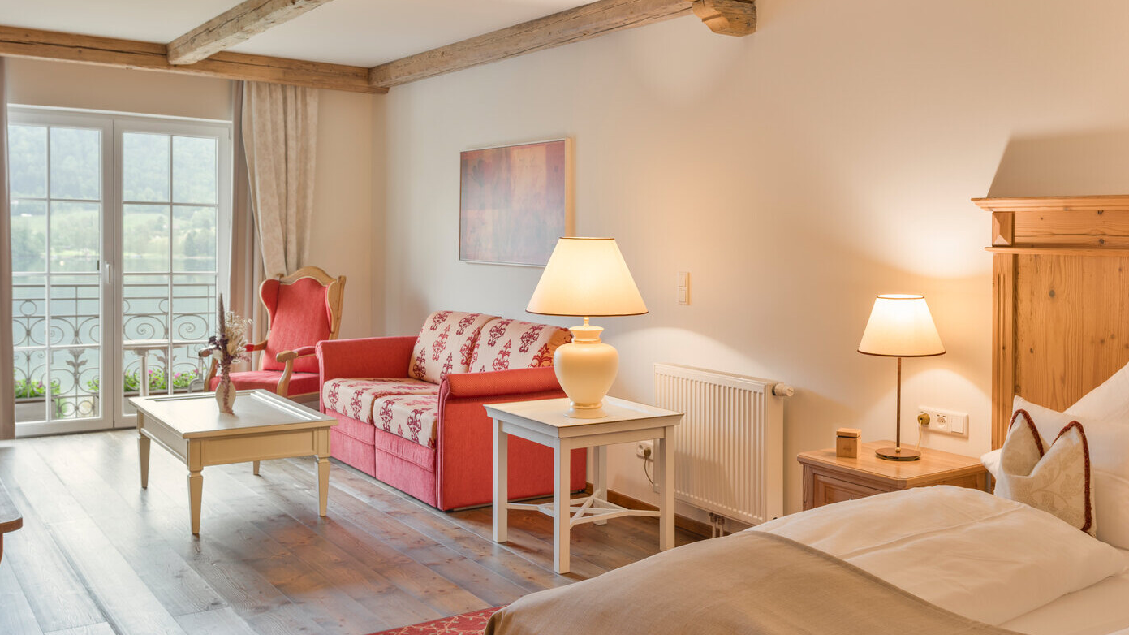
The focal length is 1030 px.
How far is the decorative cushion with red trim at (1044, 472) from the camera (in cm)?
252.9
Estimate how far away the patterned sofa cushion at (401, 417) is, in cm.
488.9
